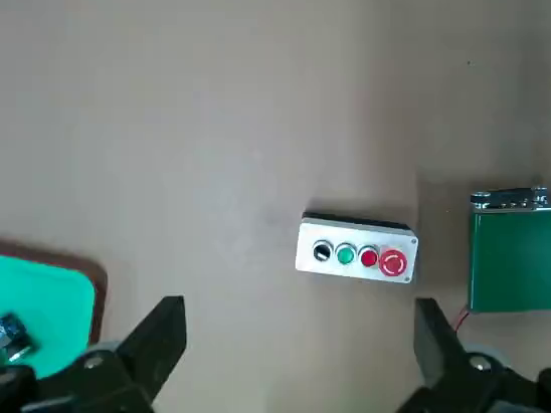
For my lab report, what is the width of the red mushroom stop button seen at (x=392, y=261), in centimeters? Just about 3.8 centimeters.
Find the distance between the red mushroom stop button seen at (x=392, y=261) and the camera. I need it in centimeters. Roughly 54.0 centimeters.
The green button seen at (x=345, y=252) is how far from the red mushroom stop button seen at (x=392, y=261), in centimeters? The distance is about 6.6 centimeters.
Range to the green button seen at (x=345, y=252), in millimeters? I'd say 547 millimeters.
